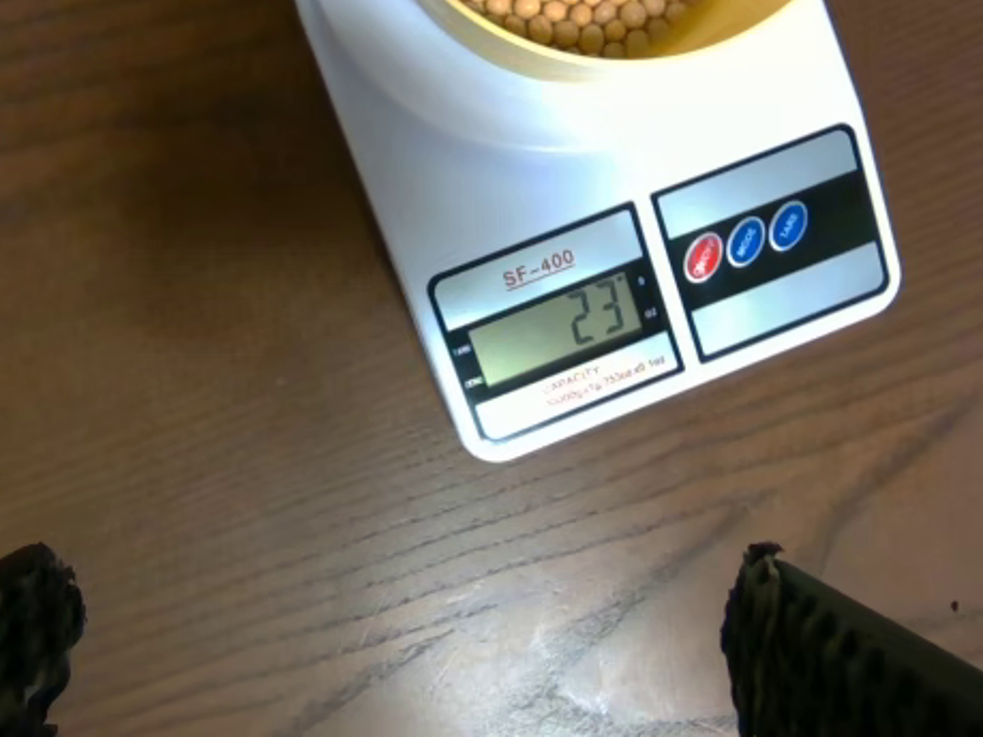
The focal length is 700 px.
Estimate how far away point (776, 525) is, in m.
0.24
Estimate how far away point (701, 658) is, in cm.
23.6
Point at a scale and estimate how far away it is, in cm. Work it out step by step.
Location: (634, 223)
Edges: (380, 220), (838, 49)
Apparent size = sqrt((838 - 380)^2 + (220 - 49)^2) = 489 px
True size ≈ 15.0 cm
Depth = focal length * true size / apparent size = 700 * 15.0 / 489 = 21.5 cm
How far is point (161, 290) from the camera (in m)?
0.22
